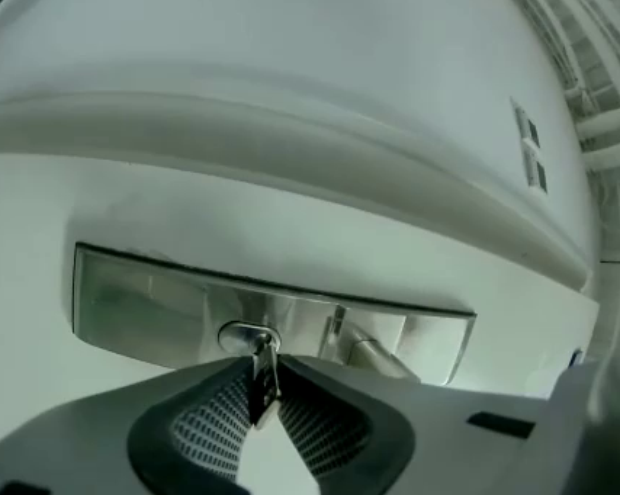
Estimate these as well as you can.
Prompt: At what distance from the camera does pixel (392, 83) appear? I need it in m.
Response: 0.252 m

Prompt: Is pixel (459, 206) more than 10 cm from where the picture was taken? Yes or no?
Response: Yes

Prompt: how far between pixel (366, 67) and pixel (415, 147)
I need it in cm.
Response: 12.2 cm

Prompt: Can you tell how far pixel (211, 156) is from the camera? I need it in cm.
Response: 15.4 cm

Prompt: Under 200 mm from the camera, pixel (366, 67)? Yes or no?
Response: No

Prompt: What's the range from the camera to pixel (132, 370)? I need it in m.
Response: 0.114 m

